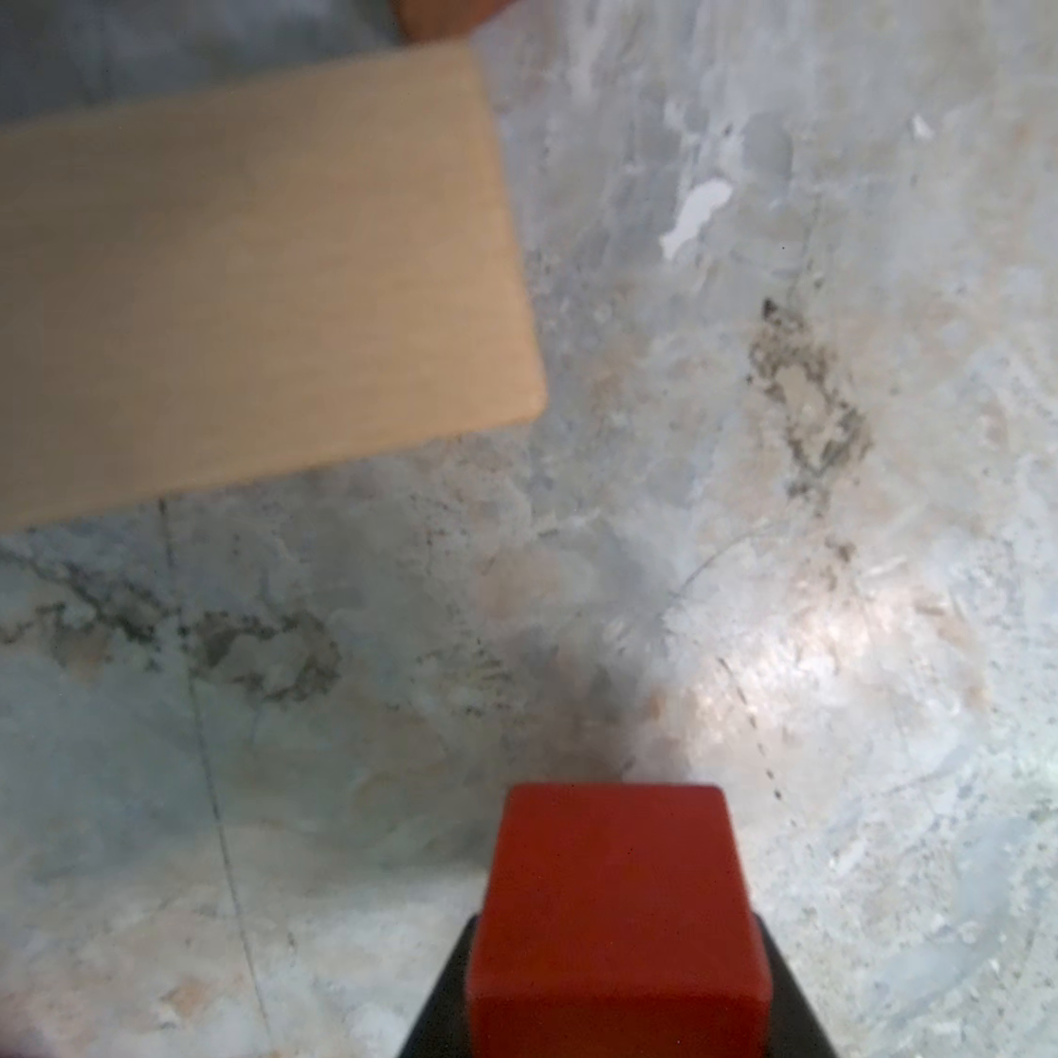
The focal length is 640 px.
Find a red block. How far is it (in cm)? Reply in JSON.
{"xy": [673, 1012], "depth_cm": 6.5}
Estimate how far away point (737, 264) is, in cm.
8.6
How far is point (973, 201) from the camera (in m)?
0.09
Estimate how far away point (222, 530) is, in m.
0.09
